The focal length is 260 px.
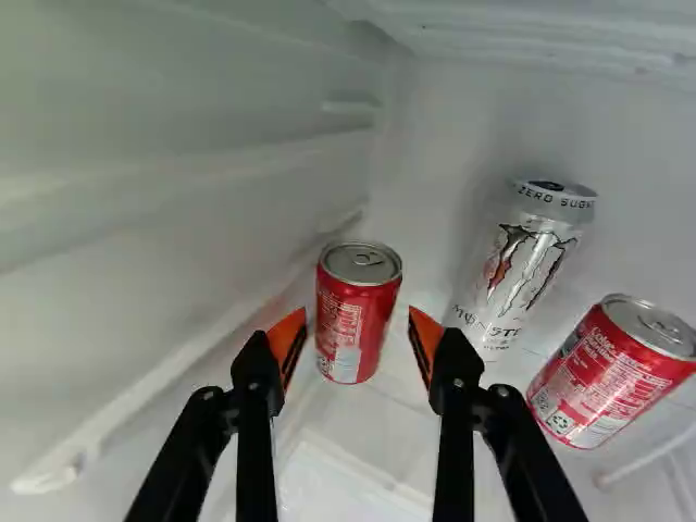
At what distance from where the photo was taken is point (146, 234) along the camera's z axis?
0.091 meters

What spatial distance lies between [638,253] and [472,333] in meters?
0.144

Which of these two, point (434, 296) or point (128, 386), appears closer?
point (128, 386)

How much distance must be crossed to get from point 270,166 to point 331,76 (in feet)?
0.236

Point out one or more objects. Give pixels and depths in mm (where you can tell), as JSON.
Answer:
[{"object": "silver can", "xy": [521, 273], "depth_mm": 180}, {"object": "red can", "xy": [358, 315]}]

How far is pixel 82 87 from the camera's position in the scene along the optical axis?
6.4 cm

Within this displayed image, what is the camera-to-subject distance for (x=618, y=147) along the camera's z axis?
0.182 meters

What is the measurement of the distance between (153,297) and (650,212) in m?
0.316

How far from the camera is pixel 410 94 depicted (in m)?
0.221

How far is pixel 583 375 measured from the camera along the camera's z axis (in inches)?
6.38

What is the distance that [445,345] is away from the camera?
137 mm

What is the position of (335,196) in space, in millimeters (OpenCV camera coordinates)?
(-18, -59, 205)

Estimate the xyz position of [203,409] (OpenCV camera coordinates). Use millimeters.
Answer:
(-67, 59, 111)

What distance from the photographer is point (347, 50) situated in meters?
0.161

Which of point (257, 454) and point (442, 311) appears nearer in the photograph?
point (257, 454)

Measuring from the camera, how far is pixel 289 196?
15.5 cm

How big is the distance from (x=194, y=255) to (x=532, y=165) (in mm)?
243

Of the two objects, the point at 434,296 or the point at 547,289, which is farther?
the point at 434,296
